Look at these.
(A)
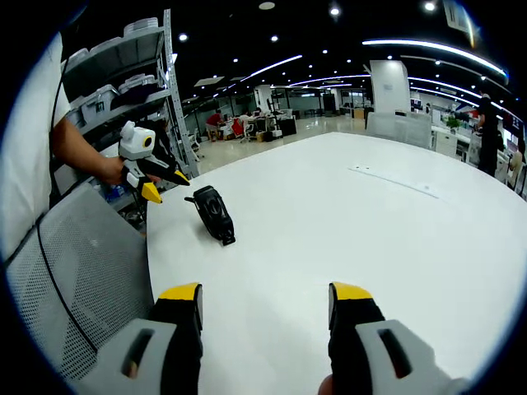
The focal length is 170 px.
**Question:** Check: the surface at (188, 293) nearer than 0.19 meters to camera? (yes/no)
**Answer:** Yes.

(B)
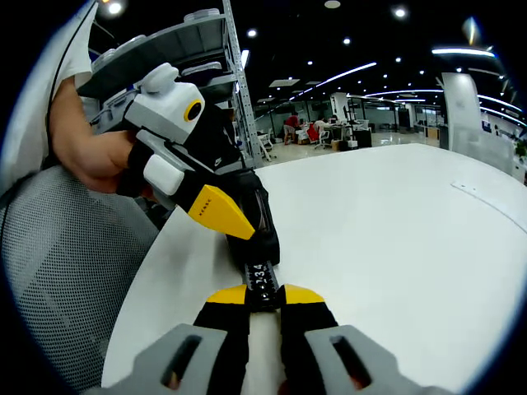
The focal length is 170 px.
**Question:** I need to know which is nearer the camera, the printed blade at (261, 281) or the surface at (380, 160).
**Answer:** printed blade at (261, 281)

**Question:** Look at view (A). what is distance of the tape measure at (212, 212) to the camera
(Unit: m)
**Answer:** 0.285

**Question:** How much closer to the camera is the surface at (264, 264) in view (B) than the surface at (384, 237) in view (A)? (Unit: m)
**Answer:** 0.088

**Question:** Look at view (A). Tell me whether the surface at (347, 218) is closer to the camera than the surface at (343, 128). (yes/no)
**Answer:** Yes.

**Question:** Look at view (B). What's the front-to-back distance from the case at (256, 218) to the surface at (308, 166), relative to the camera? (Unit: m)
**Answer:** 0.342

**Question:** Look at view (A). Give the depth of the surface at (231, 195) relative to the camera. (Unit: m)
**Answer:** 0.458

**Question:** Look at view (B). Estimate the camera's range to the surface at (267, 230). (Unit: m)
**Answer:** 0.145

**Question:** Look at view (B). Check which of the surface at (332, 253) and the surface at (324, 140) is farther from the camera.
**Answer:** surface at (324, 140)

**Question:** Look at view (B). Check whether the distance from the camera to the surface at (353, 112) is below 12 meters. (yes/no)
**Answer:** Yes.

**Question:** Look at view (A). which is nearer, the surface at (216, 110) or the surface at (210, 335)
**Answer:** surface at (210, 335)

